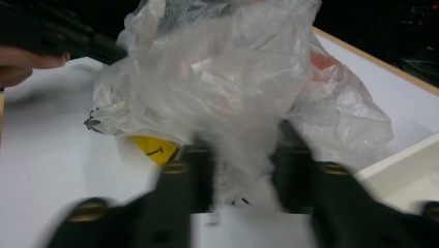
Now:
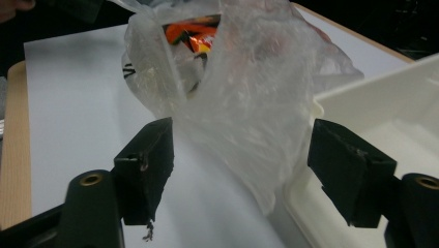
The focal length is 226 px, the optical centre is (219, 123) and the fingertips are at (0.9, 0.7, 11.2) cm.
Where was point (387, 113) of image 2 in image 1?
[426, 168]
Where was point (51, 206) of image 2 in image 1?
out of view
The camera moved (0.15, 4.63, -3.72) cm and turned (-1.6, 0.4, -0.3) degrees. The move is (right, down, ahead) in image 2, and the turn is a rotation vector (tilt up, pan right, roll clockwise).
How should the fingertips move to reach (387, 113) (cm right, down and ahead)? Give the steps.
In image 1: (426, 168)
Lens distortion: small
With the camera's turn undone = (426, 168) rotated by (1.6, -0.4, 0.3) degrees = (422, 162)
Disparity in y = 162 - 113 = 49 px
Pixels from centre = 162 - 123 = 39 px
Depth = (focal length · move down - pixels from centre · move ahead) / disparity = (226 · 4.63 - 39 · (-3.72)) / 49 = (1046.38 - (-145.08)) / 49 = 1191.46 / 49 = 24.3 cm
Right of the camera ≈ 18.3 cm
Down from the camera ≈ -1.2 cm
From the fingertips = (right, down, depth) - fingertips = (18.3, -1.2, 24.3) - (0.9, 0.7, 11.2) = (17.4, -1.9, 13.1) cm
Between the fingers? no
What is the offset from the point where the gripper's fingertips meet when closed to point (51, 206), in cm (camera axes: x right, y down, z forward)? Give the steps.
In image 1: out of view, so can't triangulate
Depth ≈ 18.7 cm
Right of the camera ≈ -14.1 cm
Down from the camera ≈ 6.9 cm
From the fingertips = (right, down, depth) - fingertips = (-14.1, 6.9, 18.7) - (0.9, 0.7, 11.2) = (-15.0, 6.2, 7.5) cm
Between the fingers? no
